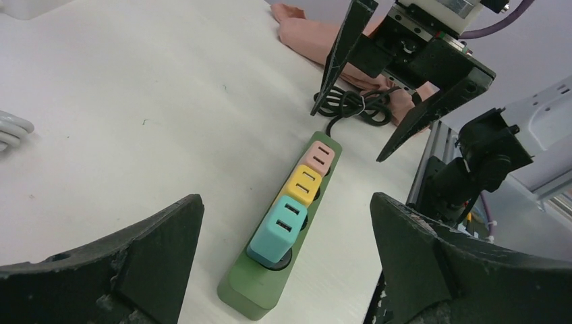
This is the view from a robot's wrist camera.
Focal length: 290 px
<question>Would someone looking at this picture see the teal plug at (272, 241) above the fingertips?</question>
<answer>No.</answer>
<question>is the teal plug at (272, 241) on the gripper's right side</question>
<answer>No.</answer>
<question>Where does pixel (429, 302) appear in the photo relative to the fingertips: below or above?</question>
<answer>Below.</answer>
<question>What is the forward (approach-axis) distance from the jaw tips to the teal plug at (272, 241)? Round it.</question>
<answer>0.01 m.</answer>
